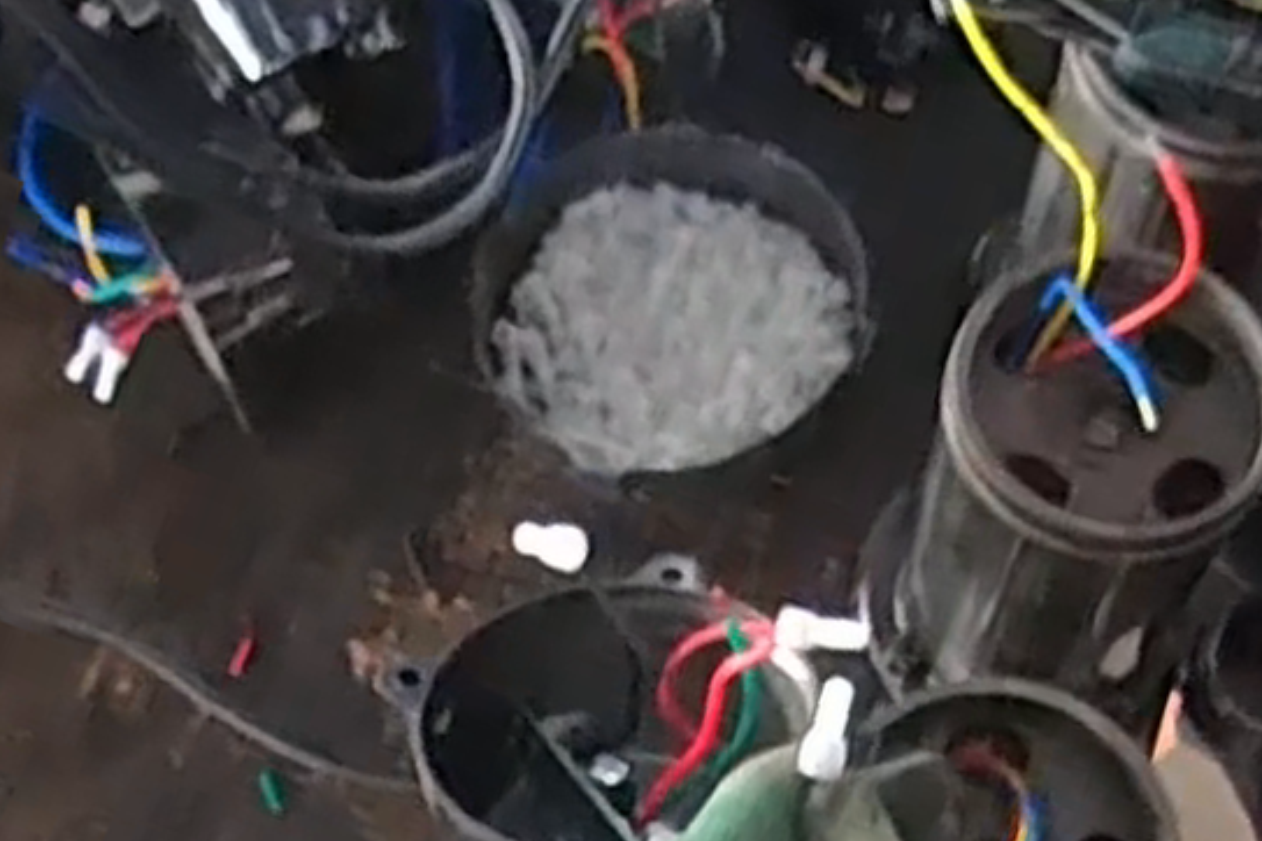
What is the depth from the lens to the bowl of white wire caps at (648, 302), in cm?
65.4
